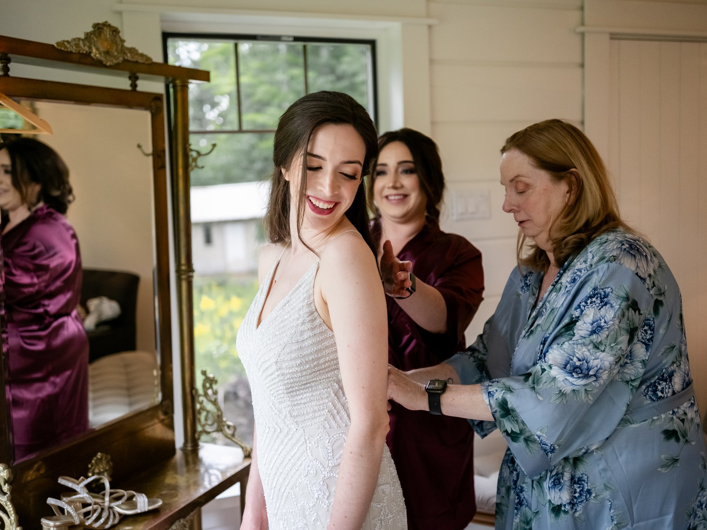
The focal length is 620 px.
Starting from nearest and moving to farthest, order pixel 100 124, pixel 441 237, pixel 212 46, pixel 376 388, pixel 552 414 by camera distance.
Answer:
pixel 376 388 < pixel 552 414 < pixel 100 124 < pixel 441 237 < pixel 212 46

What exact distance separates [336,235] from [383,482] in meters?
0.49

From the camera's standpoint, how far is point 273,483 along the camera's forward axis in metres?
1.21

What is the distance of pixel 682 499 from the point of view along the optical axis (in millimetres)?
1347

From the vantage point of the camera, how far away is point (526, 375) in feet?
4.34

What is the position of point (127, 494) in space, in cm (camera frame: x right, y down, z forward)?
(-58, 59, 157)

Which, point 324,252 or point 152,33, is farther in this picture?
point 152,33

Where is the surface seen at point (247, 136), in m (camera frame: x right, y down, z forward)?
(-0.44, -0.54, 2.57)

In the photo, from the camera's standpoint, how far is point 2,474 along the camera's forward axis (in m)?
1.30

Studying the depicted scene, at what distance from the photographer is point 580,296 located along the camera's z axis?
1.31 m

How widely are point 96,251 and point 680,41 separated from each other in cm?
274

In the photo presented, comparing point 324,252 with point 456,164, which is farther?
point 456,164

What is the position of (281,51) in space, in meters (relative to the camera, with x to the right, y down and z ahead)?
(-0.30, -0.89, 2.56)

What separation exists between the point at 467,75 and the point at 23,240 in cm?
187

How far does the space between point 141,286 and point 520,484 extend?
1165 mm

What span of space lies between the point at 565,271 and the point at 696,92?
6.90ft

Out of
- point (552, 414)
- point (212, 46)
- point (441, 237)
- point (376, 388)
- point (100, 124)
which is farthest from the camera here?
point (212, 46)

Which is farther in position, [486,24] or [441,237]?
[486,24]

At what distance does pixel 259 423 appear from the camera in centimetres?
125

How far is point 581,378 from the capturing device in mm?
1252

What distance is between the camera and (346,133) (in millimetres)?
1137

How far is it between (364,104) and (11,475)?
1.98 meters

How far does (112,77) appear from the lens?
6.85 ft
